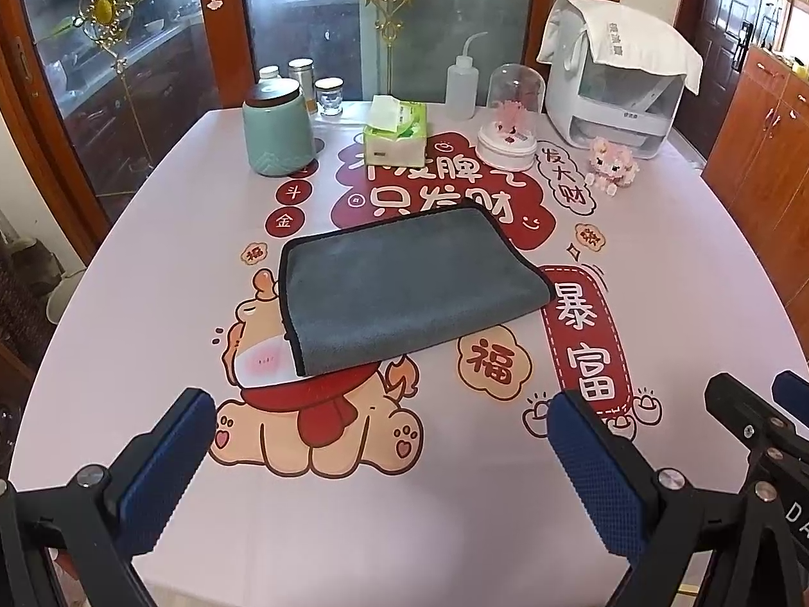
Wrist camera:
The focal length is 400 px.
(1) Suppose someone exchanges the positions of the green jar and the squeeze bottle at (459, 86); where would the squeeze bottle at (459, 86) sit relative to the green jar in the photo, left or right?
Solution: left
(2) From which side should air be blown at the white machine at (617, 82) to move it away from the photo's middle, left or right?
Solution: left
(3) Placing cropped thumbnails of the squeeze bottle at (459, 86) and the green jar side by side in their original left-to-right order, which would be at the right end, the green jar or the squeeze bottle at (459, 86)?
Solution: the squeeze bottle
